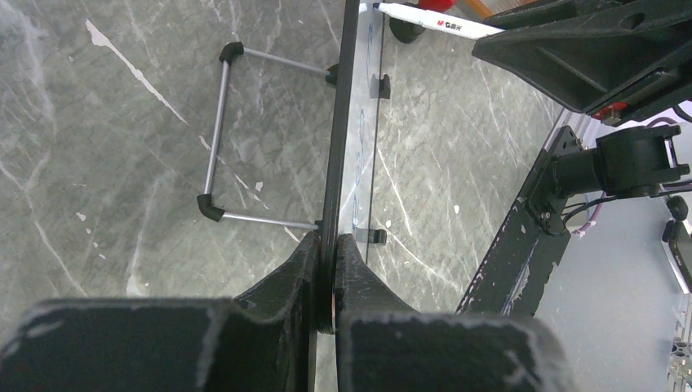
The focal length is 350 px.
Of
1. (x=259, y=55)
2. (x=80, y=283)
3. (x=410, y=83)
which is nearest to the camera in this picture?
(x=80, y=283)

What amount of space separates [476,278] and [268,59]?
33.7cm

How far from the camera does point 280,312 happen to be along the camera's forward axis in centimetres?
7.0

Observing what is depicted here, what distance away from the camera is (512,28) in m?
0.213

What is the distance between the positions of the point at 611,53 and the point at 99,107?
0.327 meters

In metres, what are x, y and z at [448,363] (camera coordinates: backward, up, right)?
(-0.033, -0.015, 0.010)

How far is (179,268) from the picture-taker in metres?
0.263

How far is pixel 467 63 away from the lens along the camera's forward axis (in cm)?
47.6

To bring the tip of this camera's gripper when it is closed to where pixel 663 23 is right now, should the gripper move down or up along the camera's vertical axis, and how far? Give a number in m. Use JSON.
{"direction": "up", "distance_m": 0.095}

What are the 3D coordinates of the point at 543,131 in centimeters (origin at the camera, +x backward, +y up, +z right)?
(-55.0, 10.5, 31.3)

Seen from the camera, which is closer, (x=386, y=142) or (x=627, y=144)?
(x=386, y=142)

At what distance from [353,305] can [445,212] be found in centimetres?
35.5

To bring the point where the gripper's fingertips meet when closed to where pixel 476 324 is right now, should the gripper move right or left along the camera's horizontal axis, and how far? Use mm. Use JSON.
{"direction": "right", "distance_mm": 19}

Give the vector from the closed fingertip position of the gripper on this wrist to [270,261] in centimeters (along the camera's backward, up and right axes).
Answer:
(-14.4, -3.5, -5.6)

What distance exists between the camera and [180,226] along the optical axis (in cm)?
26.8

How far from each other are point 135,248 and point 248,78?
0.551ft

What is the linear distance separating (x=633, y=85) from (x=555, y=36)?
0.165 ft

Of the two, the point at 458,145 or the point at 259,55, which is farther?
the point at 458,145

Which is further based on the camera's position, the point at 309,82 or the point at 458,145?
the point at 458,145

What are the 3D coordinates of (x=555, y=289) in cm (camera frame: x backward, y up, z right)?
(-49.8, -13.0, 30.0)

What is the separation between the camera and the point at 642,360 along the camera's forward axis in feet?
1.966

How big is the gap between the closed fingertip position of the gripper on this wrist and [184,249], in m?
0.166

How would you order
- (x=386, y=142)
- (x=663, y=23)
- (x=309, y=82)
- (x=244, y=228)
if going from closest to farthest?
1. (x=663, y=23)
2. (x=244, y=228)
3. (x=309, y=82)
4. (x=386, y=142)

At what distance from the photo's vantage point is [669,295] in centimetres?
69.0

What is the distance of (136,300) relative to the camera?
36mm

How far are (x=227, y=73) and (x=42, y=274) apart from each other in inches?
7.75

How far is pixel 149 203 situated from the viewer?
259 millimetres
